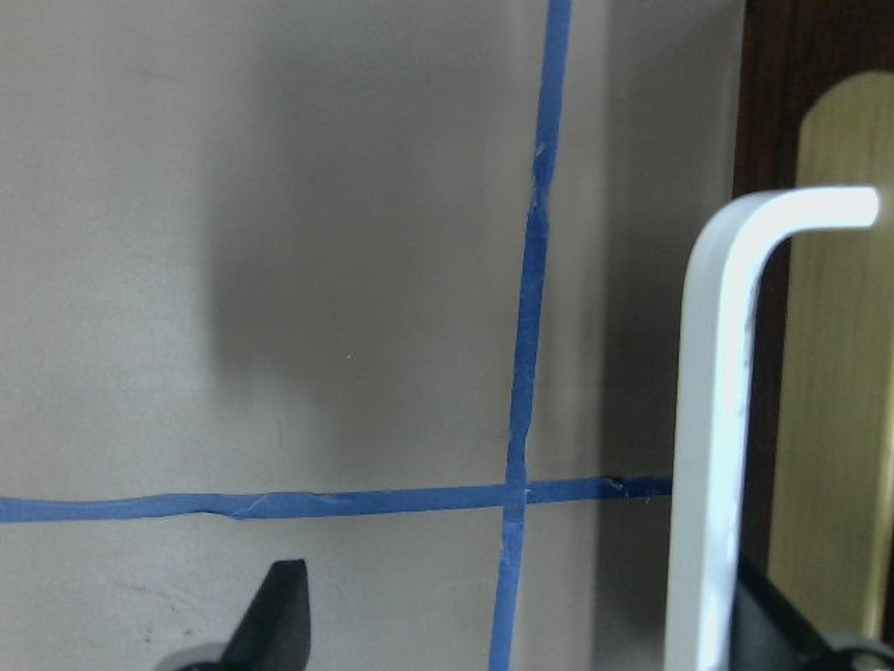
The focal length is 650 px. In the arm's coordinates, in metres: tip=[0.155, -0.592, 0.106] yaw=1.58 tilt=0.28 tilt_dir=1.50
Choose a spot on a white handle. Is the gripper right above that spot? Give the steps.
White handle: at (713, 421)
Where the gripper would land: (407, 441)
Offset right in the picture ≈ 0.046 m
Offset up in the picture ≈ 0.038 m
Picture right, in the arm's axes = (cos(yaw), sin(yaw)) = (cos(1.58), sin(1.58)) = (-0.009, 1.000)
Picture up, in the arm's axes = (-sin(yaw), cos(yaw)) = (-1.000, -0.009)
Move = offset right × picture right + offset up × picture up = 0.046 × (-0.009, 1.000) + 0.038 × (-1.000, -0.009) = (-0.038, 0.046) m
New position = tip + move = (0.155, -0.592) + (-0.038, 0.046) = (0.117, -0.546) m
Distance to move = √((-0.038)² + 0.046²) = 0.060 m
Lined up (within 0.02 m)? 0.060 ≥ 0.02, so no
